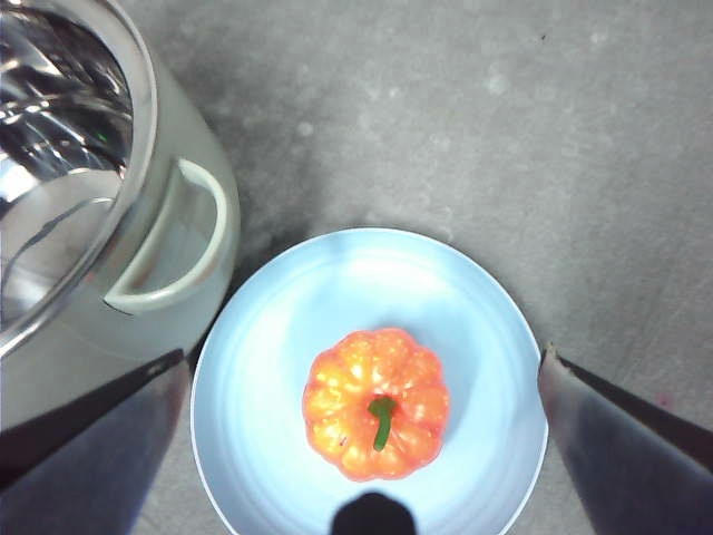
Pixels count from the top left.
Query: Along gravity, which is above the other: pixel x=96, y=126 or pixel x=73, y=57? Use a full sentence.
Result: Of pixel x=96, y=126 and pixel x=73, y=57, pixel x=73, y=57 is higher.
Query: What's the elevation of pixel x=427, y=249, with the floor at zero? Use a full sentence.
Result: Pixel x=427, y=249 is 0.022 m above the floor.
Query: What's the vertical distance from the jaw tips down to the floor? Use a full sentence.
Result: To bring its tips level with the floor, the hand must descend 0.180 m.
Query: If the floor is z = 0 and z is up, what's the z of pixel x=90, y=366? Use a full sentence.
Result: Pixel x=90, y=366 is 0.090 m above the floor.
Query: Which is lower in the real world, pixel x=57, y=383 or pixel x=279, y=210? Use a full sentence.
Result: The one that's lower is pixel x=279, y=210.
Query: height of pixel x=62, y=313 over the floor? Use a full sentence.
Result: Pixel x=62, y=313 is 0.130 m above the floor.
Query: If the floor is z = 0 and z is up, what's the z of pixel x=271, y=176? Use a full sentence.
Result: Pixel x=271, y=176 is 0.000 m above the floor.
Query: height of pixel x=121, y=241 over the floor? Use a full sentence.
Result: Measured up from the floor, pixel x=121, y=241 is at 0.130 m.
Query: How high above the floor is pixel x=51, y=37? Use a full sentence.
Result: Pixel x=51, y=37 is 0.112 m above the floor.
